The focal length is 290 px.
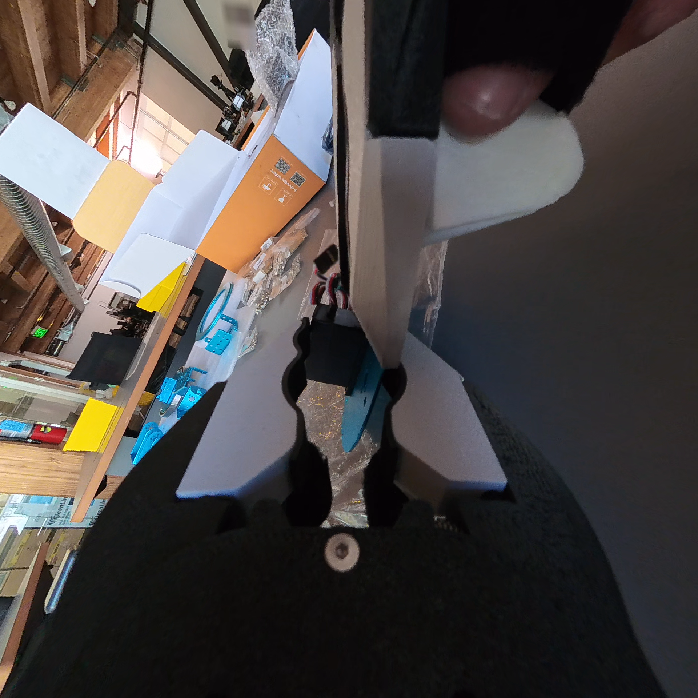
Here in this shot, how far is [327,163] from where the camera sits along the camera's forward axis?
420mm

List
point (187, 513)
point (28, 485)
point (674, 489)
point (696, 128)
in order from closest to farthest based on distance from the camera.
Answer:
1. point (187, 513)
2. point (674, 489)
3. point (696, 128)
4. point (28, 485)

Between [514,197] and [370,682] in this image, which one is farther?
[514,197]

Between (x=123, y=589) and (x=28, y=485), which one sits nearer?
(x=123, y=589)

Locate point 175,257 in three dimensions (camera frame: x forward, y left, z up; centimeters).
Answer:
(57.1, 33.8, 17.8)

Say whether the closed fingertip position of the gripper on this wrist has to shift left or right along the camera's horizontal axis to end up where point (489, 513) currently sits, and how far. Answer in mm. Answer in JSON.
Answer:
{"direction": "right", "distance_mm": 28}

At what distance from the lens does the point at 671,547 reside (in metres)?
0.083

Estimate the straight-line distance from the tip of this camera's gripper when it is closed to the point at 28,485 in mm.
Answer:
2735

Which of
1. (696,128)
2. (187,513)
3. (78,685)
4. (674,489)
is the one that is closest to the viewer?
(78,685)

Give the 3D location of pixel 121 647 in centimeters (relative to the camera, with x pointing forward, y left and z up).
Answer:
(4.0, 3.1, -4.1)

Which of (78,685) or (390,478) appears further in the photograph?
(390,478)

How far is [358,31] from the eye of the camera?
6.1 centimetres

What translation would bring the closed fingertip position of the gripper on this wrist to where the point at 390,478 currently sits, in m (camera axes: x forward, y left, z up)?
(0.003, -0.022, -0.083)

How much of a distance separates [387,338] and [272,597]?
0.067m

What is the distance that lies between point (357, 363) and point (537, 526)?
0.100 meters

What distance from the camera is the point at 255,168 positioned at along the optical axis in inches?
15.44

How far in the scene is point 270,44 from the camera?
0.495 metres

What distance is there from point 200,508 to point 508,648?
0.185 ft

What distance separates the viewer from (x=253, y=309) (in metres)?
0.423

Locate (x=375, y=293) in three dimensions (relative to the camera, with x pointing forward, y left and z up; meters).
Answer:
(0.084, -0.008, 0.016)

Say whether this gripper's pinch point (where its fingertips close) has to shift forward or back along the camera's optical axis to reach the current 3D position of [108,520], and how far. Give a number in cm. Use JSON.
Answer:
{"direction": "back", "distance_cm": 9.5}

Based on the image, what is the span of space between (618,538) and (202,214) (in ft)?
2.665

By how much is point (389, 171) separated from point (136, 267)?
2.352 feet

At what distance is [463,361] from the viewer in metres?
0.153

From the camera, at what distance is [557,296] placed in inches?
5.18

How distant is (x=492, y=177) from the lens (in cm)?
7.4

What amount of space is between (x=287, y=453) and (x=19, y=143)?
1432 mm
